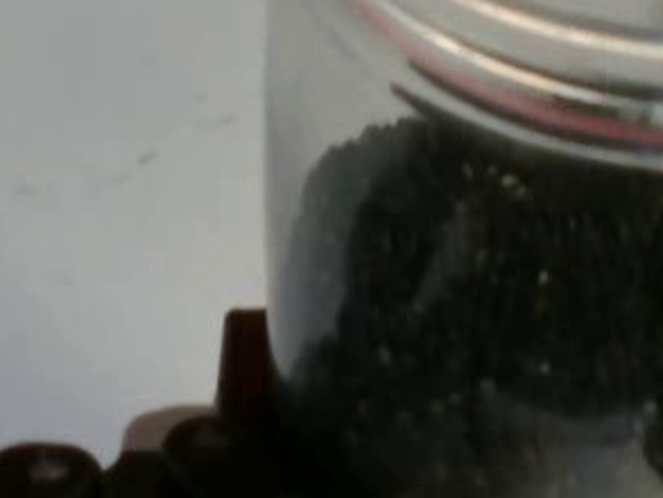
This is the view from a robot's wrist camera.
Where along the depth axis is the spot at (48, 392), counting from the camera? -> ~33.5 centimeters
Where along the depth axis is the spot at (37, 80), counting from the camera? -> ~40.0 centimeters
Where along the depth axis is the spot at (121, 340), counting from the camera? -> ~34.7 centimeters
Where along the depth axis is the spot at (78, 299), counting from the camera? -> ~35.3 centimeters
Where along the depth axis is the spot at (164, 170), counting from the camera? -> ~38.4 centimeters
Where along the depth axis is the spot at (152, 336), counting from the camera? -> ~34.9 centimeters
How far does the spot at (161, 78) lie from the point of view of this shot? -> ~40.8 centimeters
